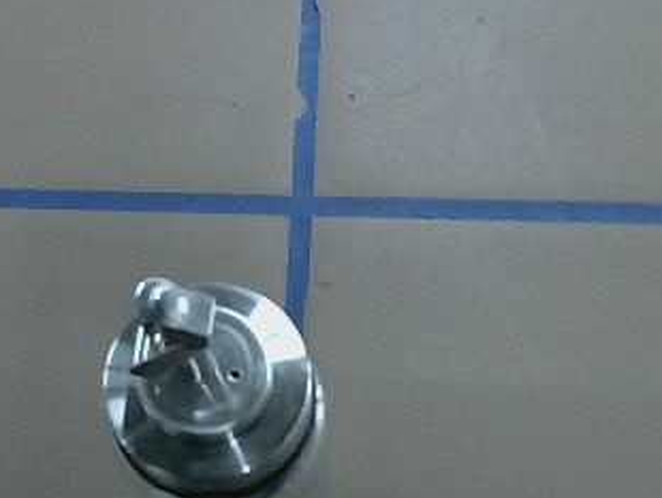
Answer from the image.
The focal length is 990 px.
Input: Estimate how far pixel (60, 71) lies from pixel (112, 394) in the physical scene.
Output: 276 mm
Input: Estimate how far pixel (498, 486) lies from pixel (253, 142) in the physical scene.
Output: 186 mm
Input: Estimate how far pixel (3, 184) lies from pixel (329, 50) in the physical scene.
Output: 167 mm
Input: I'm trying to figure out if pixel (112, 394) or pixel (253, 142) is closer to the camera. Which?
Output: pixel (112, 394)
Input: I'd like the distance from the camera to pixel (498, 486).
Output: 393 mm
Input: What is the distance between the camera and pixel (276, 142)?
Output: 458 mm
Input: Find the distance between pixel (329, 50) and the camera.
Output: 480 mm
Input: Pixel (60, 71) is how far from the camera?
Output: 473 mm
